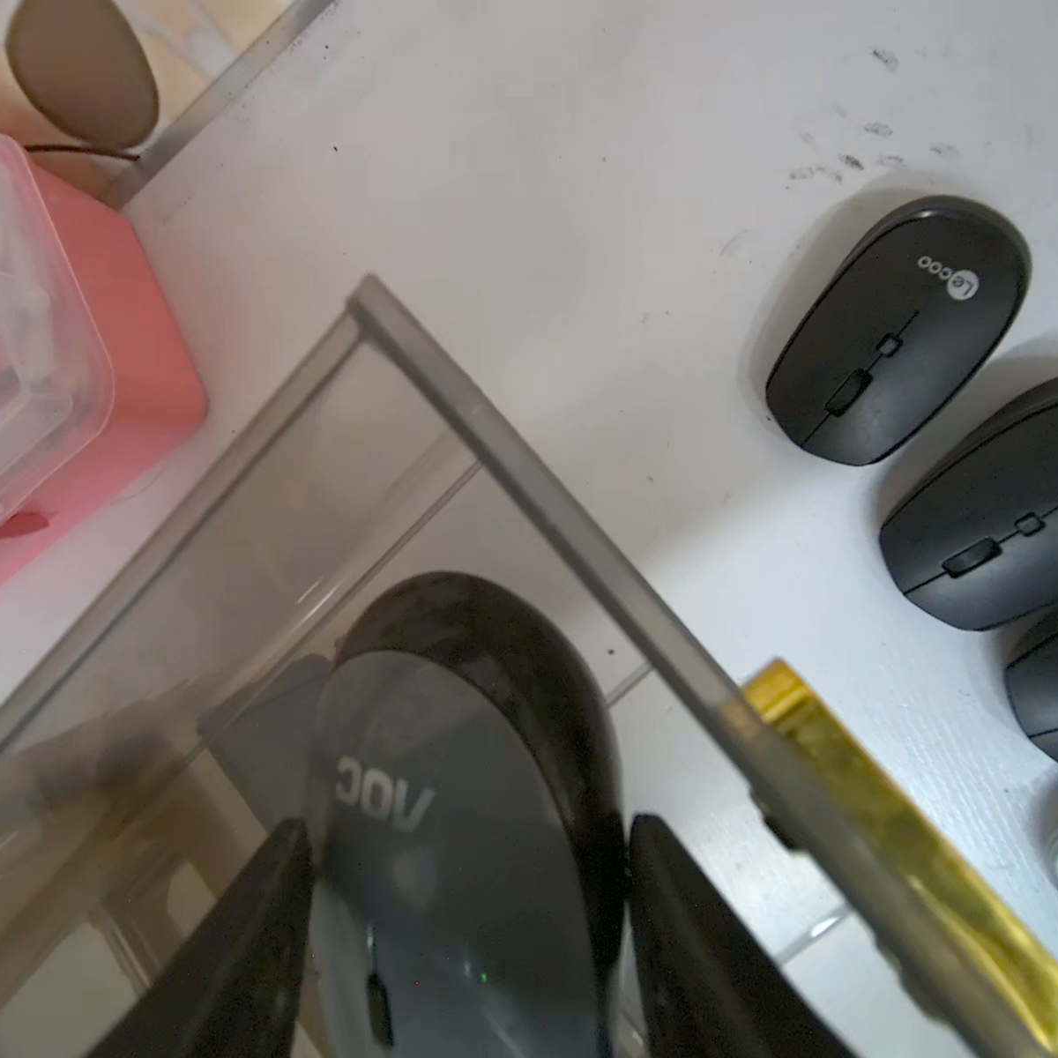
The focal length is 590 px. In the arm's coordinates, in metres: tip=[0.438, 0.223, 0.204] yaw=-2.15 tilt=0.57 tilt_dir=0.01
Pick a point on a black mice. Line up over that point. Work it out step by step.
Black mice: at (910, 317)
Spot straight below the gripper: (460, 859)
Error right in the picture ≈ 0.112 m
Error up in the picture ≈ 0.120 m
Picture right, in the arm's axes = (cos(yaw), sin(yaw)) = (cos(-2.15), sin(-2.15)) = (-0.547, -0.837)
Picture up, in the arm's axes = (-sin(yaw), cos(yaw)) = (0.837, -0.547)
Move = error right × picture right + error up × picture up = 0.112 × (-0.547, -0.837) + 0.120 × (0.837, -0.547) = (0.039, -0.159) m
New position = tip + move = (0.438, 0.223) + (0.039, -0.159) = (0.477, 0.064) m
Length of the move = √(0.039² + (-0.159)²) = 0.164 m
Lined up already (within 0.02 m)? 0.164 ≥ 0.02, so no
